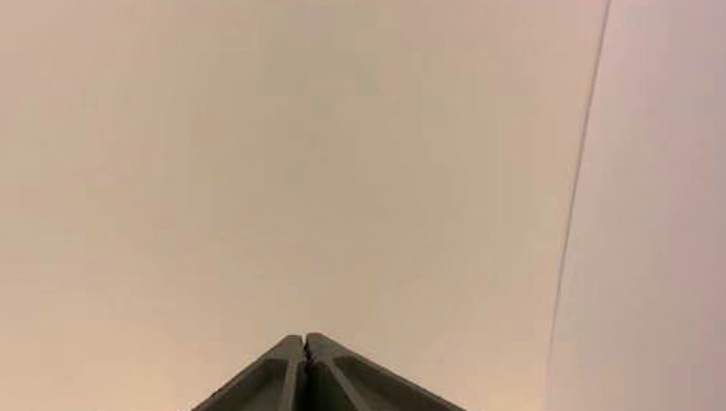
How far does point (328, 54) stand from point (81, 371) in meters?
0.422

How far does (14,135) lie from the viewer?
20.35 inches

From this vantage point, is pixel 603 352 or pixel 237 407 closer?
pixel 237 407

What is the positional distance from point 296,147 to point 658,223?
0.959 feet

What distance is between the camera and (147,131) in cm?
52.9

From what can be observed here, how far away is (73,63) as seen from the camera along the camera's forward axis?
0.504 meters

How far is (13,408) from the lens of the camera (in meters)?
0.611

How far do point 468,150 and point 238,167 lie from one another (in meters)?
0.209

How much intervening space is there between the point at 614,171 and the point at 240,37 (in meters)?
0.329

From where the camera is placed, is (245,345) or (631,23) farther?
(245,345)

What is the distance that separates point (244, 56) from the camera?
1.696ft

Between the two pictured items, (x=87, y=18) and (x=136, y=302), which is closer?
(x=87, y=18)

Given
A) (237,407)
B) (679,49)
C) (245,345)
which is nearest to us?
(237,407)

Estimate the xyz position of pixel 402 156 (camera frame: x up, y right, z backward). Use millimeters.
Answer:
(44, 33, -558)

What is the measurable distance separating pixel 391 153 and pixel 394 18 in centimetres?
11.5

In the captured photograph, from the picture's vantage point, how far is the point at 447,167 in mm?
566

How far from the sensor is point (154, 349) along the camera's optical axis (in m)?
0.603

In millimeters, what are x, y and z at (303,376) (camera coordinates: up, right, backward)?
(-35, -12, -119)

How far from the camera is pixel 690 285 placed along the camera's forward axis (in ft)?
1.424

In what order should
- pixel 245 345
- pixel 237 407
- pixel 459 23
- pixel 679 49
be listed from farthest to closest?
pixel 245 345, pixel 459 23, pixel 679 49, pixel 237 407

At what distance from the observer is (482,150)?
56.4cm

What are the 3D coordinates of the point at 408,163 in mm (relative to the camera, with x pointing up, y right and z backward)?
(38, 39, -561)

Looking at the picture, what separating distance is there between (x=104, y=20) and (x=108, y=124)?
89mm
